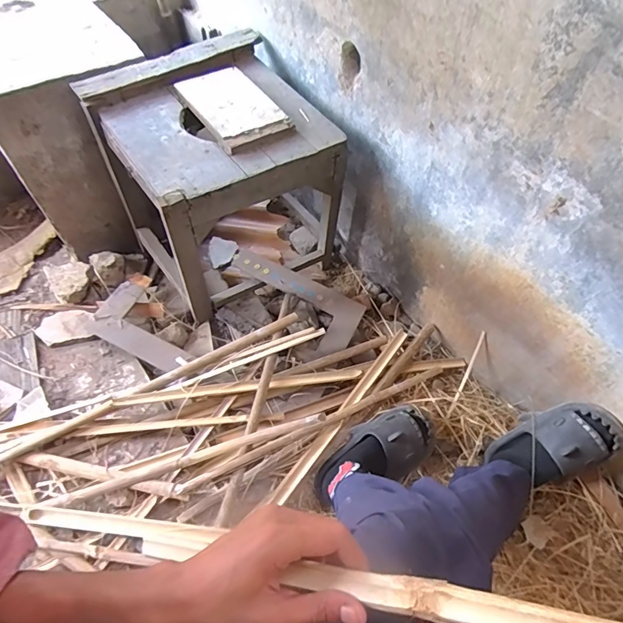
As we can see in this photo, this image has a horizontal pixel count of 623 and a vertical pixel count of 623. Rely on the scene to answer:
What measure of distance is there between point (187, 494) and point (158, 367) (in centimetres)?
31.5

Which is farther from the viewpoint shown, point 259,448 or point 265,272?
point 265,272

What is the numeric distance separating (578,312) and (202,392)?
30.11 inches

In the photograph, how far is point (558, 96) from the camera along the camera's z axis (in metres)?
0.608

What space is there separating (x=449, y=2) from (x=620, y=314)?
55.4 cm

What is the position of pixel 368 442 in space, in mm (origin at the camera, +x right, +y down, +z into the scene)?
(119, 275, 897)

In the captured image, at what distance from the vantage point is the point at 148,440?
96.0cm

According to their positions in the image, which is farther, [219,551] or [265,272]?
[265,272]

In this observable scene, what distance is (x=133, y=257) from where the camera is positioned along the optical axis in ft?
4.196

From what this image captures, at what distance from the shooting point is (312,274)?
1284 millimetres

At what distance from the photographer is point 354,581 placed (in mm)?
299

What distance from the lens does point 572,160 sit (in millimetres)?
632

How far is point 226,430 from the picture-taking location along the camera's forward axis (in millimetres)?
950

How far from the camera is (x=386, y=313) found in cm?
118.6

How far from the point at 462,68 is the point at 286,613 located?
766 mm

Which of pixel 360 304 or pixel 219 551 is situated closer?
pixel 219 551

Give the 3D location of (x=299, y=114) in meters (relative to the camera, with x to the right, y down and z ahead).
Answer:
(-0.025, -0.426, 0.972)

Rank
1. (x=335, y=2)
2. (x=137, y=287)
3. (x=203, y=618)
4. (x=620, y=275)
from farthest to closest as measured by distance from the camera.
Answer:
(x=137, y=287)
(x=335, y=2)
(x=620, y=275)
(x=203, y=618)

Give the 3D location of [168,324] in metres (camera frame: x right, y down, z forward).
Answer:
(-0.366, 0.035, 1.140)

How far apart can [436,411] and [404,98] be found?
66.5 cm

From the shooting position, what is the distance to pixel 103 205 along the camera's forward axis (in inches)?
46.53

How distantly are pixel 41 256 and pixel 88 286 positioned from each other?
0.212 metres

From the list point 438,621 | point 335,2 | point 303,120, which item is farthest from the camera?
point 303,120
